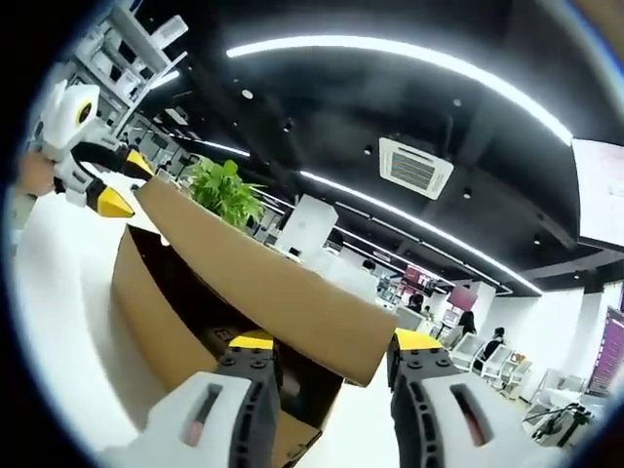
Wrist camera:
### Need depth of the plant seen at 222,190 from the camera.
26.6 inches

### I'd like to know which is nearer the camera: the lid seen at 263,283 or the surface at 412,133.
the lid seen at 263,283

### Which of the surface at 357,135 or the surface at 193,171 is the shorter distance from the camera?
the surface at 193,171

### Give me the depth of the surface at 372,364.
3.2 inches

### In the actual world, the plant seen at 222,190 is how far from the lid seen at 263,283?
27.6 inches

